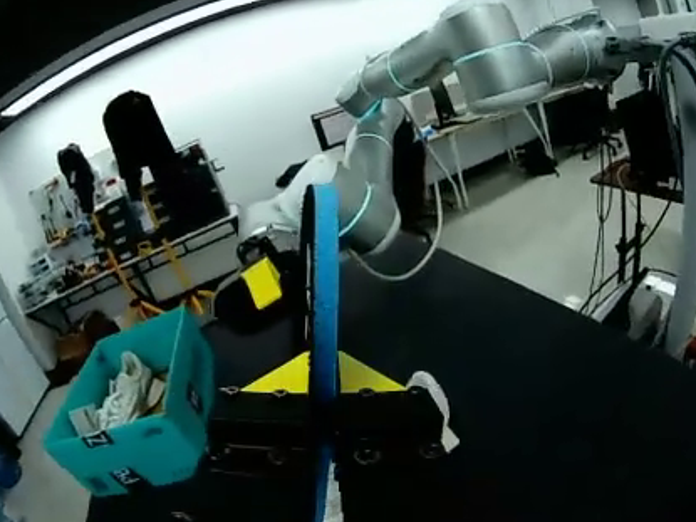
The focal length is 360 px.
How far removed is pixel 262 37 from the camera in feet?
8.919

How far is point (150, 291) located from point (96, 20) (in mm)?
2627

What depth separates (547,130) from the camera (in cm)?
340.7

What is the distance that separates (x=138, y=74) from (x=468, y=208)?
3.336 meters

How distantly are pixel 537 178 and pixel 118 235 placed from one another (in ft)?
13.052

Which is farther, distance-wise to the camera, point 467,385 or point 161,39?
point 161,39

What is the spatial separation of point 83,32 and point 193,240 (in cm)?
223.2

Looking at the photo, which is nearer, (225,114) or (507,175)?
(225,114)

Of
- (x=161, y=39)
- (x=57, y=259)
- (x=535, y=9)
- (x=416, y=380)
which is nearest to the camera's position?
(x=416, y=380)

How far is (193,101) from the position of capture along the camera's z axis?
8.969 ft

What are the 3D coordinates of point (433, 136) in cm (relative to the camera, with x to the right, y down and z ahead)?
(77.5, -108.7, 295.9)

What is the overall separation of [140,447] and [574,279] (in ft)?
6.899

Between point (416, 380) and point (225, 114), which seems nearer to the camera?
point (416, 380)

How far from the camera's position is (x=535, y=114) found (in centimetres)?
347.1

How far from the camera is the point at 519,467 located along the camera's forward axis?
0.359 metres

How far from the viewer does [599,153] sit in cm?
314.6

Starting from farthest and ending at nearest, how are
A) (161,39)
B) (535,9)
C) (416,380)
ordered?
(535,9)
(161,39)
(416,380)

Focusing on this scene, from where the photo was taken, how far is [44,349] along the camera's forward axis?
93.63 inches

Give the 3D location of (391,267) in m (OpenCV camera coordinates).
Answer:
(0.122, 0.020, 0.990)

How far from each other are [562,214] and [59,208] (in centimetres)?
450.3

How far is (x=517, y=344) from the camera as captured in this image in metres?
0.557

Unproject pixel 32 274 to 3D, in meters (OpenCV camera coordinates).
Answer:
(-3.102, 0.256, 2.487)

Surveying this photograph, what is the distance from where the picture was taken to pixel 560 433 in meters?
0.372
